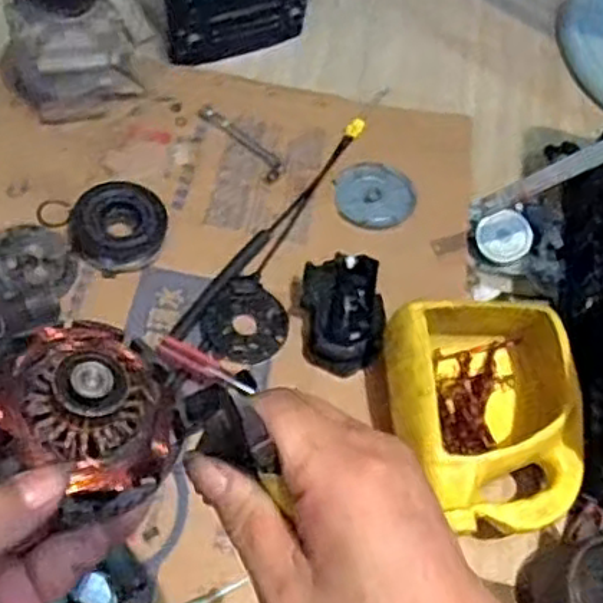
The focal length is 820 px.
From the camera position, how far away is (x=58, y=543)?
29.6cm

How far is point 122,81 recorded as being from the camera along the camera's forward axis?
3.534ft

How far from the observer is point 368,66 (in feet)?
3.94

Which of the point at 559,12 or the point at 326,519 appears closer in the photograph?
the point at 326,519

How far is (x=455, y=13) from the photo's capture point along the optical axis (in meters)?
1.26

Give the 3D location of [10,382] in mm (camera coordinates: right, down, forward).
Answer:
(-106, 30, 294)

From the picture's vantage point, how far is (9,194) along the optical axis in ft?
3.14

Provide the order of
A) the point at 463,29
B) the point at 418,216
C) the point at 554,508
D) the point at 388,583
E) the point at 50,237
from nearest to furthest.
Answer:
the point at 388,583
the point at 554,508
the point at 50,237
the point at 418,216
the point at 463,29

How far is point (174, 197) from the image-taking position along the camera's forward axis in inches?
39.57

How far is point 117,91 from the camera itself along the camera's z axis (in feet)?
3.40

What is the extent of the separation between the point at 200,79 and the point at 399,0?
0.37 metres

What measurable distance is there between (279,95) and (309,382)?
17.52 inches

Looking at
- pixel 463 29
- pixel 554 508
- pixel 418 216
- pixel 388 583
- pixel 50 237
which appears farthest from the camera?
pixel 463 29

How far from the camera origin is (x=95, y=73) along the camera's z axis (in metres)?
1.01

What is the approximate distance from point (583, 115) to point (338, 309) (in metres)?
0.58

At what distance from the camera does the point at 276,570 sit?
26.5 cm

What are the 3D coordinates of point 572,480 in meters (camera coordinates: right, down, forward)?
(0.259, 0.172, 0.796)

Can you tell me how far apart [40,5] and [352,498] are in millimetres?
844

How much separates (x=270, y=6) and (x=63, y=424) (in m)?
0.96

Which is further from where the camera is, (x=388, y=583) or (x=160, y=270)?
(x=160, y=270)

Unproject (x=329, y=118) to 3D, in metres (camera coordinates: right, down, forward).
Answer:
(0.037, -0.245, 1.104)

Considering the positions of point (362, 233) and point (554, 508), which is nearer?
point (554, 508)

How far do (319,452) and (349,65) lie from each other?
3.340 ft
